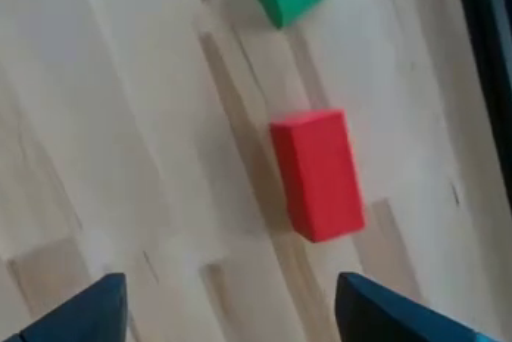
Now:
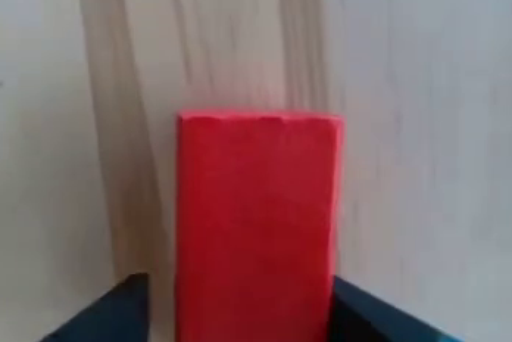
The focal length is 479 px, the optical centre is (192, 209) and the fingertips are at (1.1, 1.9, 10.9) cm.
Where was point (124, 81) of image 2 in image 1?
[240, 113]
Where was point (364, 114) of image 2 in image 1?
[345, 103]
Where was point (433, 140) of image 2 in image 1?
[377, 106]
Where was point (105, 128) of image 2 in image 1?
[238, 137]
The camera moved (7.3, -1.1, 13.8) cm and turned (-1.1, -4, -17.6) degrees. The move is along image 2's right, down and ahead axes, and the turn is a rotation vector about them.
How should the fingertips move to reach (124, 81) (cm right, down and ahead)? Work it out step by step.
In image 1: (240, 113)
Lens distortion: small
Corrected for the turn = (240, 113) rotated by (1.1, 4, 17.6) degrees = (303, 127)
Parallax in x = 303 - 124 = 179 px
Pixels from centre = 303 - 192 = 111 px
Depth = (focal length * move right - pixels from centre * move ahead) / parallax = (479 * 7.3 - 111 * 13.8) / 179 = (3496.7 - 1531.8) / 179 = 1964.9 / 179 = 11.0 cm
Right of the camera = (x - centre x) * depth / focal length = (124 - 192) * 11.0 / 479 = -1.6 cm
Down from the camera = (y - centre y) * depth / focal length = (81 - 209) * 11.0 / 479 = -2.9 cm
From the fingertips = (right, down, depth) - fingertips = (-1.6, -2.9, 11.0) - (1.1, 1.9, 10.9) = (-2.7, -4.8, 0.1) cm
Between the fingers? no
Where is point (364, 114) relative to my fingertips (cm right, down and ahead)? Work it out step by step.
In image 1: (345, 103)
Lens distortion: small
Corrected for the turn = (345, 103) rotated by (1.1, 4, 17.6) degrees = (410, 149)
Parallax in x = 410 - 364 = 46 px
Pixels from centre = 410 - 192 = 218 px
Depth = (focal length * move right - pixels from centre * move ahead) / parallax = (479 * 7.3 - 218 * 13.8) / 46 = (3496.7 - 3008.4) / 46 = 488.3 / 46 = 10.6 cm
Right of the camera = (x - centre x) * depth / focal length = (364 - 192) * 10.6 / 479 = 3.8 cm
Down from the camera = (y - centre y) * depth / focal length = (114 - 209) * 10.6 / 479 = -2.1 cm
From the fingertips = (right, down, depth) - fingertips = (3.8, -2.1, 10.6) - (1.1, 1.9, 10.9) = (2.7, -4.0, -0.3) cm
Between the fingers? no
